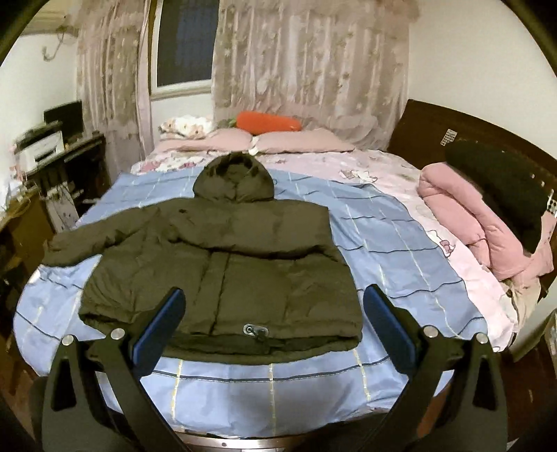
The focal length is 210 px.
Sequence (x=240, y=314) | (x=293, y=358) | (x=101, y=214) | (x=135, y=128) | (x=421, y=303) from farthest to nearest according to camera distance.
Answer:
(x=135, y=128) → (x=101, y=214) → (x=421, y=303) → (x=240, y=314) → (x=293, y=358)

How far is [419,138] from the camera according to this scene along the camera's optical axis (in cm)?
137.4

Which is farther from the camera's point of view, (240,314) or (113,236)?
(113,236)

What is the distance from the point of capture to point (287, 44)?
3.935ft

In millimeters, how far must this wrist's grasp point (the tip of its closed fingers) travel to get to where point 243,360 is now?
254

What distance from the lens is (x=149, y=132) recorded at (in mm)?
1483

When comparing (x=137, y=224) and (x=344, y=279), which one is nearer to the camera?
(x=344, y=279)

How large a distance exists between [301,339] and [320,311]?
61 millimetres

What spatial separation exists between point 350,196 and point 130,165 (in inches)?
70.35

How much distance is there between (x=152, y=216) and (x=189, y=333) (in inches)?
16.11

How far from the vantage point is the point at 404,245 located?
1.949 ft

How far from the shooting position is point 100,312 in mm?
289

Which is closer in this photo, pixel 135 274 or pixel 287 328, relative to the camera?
pixel 287 328

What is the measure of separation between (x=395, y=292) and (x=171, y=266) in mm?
530

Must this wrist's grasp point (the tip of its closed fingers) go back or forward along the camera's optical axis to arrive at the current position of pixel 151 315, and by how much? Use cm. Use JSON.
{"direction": "back", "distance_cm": 5.2}

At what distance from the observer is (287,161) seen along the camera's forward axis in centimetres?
116.8

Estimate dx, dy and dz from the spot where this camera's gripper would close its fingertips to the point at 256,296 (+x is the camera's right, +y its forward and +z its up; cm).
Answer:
(-3.6, 26.4, -9.6)

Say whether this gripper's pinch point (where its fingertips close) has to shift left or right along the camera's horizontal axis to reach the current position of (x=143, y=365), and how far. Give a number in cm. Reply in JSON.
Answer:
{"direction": "left", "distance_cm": 5.2}

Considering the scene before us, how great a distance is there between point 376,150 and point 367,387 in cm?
191.5

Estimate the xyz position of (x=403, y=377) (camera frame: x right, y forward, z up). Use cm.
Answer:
(22.0, 25.0, -26.1)

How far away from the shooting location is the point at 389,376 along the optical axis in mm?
264

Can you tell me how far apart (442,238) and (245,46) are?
173.5 centimetres

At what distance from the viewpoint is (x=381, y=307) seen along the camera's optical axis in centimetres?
8.8

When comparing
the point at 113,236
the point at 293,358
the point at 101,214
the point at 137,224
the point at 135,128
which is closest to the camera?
the point at 293,358

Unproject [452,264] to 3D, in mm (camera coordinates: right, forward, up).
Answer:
(570, 510, -122)

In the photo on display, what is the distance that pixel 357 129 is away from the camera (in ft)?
5.314

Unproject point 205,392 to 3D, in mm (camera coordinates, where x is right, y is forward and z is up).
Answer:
(-110, 250, -262)
